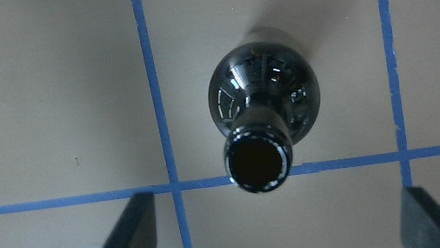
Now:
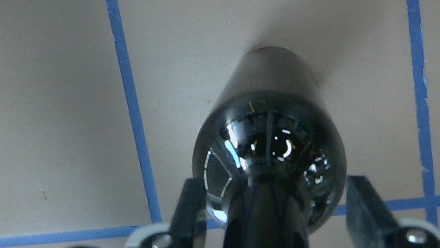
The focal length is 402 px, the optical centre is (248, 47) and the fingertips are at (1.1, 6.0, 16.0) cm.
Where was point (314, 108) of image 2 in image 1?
[298, 56]
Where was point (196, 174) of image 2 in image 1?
[213, 110]
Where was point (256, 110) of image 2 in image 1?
[253, 54]
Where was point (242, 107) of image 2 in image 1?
[241, 54]
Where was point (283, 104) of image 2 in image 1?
[274, 51]
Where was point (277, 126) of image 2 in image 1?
[270, 65]
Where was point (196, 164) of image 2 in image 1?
[212, 104]
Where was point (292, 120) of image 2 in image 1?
[281, 62]
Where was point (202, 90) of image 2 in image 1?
[210, 65]
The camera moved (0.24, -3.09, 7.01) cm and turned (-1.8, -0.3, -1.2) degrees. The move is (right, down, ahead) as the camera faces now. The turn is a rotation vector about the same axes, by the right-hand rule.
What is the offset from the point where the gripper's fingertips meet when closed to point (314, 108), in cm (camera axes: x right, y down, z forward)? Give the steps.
Same point in image 1: (298, 56)
Lens distortion: small
Without the rotation = (298, 56) rotated by (1.8, 0.3, 1.2) degrees = (300, 44)
Disparity in y = 44 - 108 = -64 px
Pixels from centre = 44 - 47 = -3 px
Depth = (focal length · move down - pixels from centre · move ahead) / disparity = (402 · (-3.09) - (-3) · 7.01) / (-64) = (-1242.18 - (-21.03)) / (-64) = -1221.15 / (-64) = 19.1 cm
Right of the camera = (x - centre x) · depth / focal length = (314 - 248) · 19.1 / 402 = 3.1 cm
Down from the camera = (y - centre y) · depth / focal length = (108 - 47) · 19.1 / 402 = 2.9 cm
Offset = (right, down, depth) - fingertips = (3.1, 2.9, 19.1) - (1.1, 6.0, 16.0) = (2.0, -3.1, 3.1) cm
Is that point where the fingertips would close? no
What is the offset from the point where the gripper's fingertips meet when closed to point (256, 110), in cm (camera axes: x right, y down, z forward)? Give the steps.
Same point in image 1: (253, 54)
Lens distortion: small
Without the rotation = (253, 54) rotated by (1.8, 0.3, 1.2) degrees = (255, 41)
Disparity in y = 41 - 110 = -69 px
Pixels from centre = 41 - 47 = -6 px
Depth = (focal length · move down - pixels from centre · move ahead) / disparity = (402 · (-3.09) - (-6) · 7.01) / (-69) = (-1242.18 - (-42.06)) / (-69) = -1200.12 / (-69) = 17.4 cm
Right of the camera = (x - centre x) · depth / focal length = (256 - 248) · 17.4 / 402 = 0.3 cm
Down from the camera = (y - centre y) · depth / focal length = (110 - 47) · 17.4 / 402 = 2.7 cm
Offset = (right, down, depth) - fingertips = (0.3, 2.7, 17.4) - (1.1, 6.0, 16.0) = (-0.8, -3.3, 1.4) cm
Is that point where the fingertips would close? no
